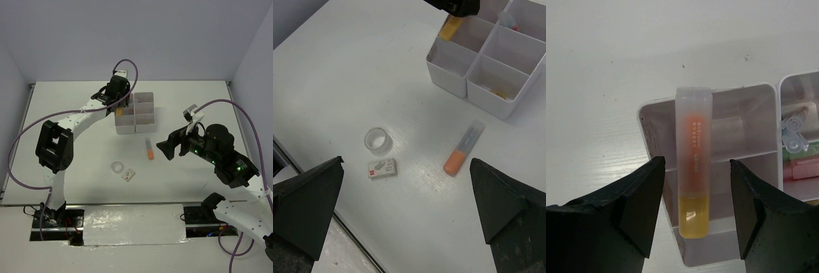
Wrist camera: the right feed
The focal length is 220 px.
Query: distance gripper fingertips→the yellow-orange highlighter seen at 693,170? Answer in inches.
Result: 0.2
